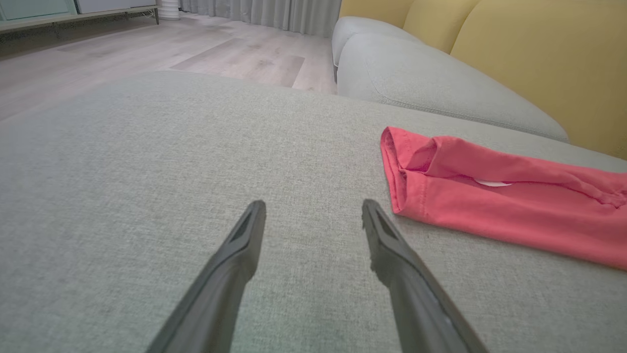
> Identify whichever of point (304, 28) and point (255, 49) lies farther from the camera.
Point (304, 28), I'd say.
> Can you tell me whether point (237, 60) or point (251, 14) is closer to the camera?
Point (237, 60).
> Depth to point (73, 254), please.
About 0.13 m from the camera.
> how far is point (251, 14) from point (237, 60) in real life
Approximately 1.88 m.
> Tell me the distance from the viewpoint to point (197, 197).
Its depth is about 0.17 m.
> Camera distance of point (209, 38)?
2.19 m from the camera.
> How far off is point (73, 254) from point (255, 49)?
Just about 2.31 m.
